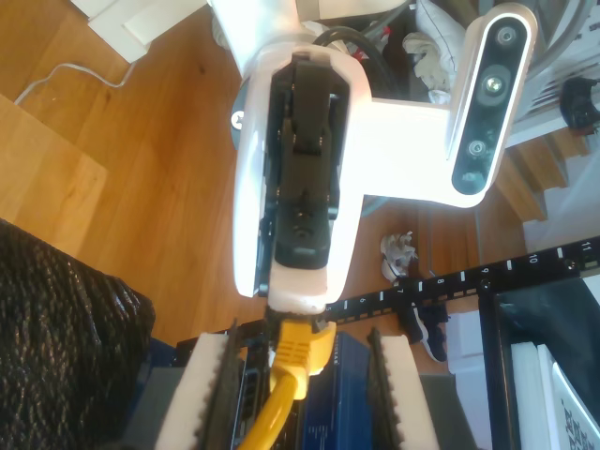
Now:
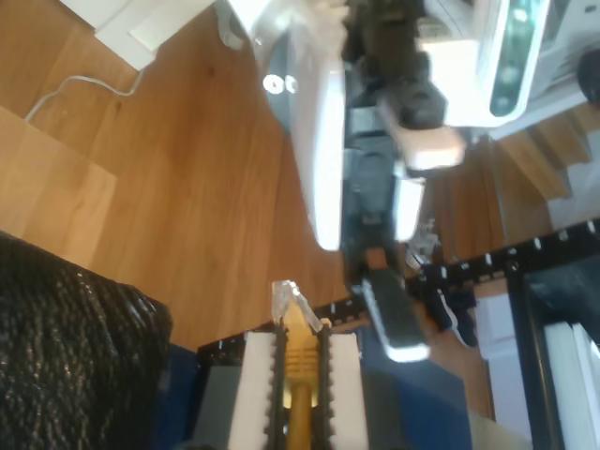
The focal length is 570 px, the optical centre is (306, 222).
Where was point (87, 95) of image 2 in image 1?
[78, 83]
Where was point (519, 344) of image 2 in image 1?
[486, 361]
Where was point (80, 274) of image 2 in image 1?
[69, 263]
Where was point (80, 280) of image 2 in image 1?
[69, 269]
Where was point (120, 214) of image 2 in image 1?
[102, 204]
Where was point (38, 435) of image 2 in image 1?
[20, 417]
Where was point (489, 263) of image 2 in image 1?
[463, 281]
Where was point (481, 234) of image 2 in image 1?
[456, 250]
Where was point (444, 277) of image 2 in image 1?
[419, 290]
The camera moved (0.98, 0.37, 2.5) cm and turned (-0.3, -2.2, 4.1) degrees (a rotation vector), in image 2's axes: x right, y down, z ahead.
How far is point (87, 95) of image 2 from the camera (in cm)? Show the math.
In image 1: (78, 83)
Lens distortion: small
Corrected for the turn = (78, 83) rotated by (0.3, 2.2, -4.1) degrees = (93, 98)
Parallax in x = 93 - 87 = 6 px, too small to triangulate
Estimated depth ≈ 186.5 cm
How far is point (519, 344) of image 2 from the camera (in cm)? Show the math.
In image 1: (486, 361)
Lens distortion: small
Corrected for the turn = (486, 361) rotated by (0.3, 2.2, -4.1) degrees = (520, 346)
Parallax in y = 346 - 344 = 2 px, too small to triangulate
Estimated depth ≈ 48.1 cm
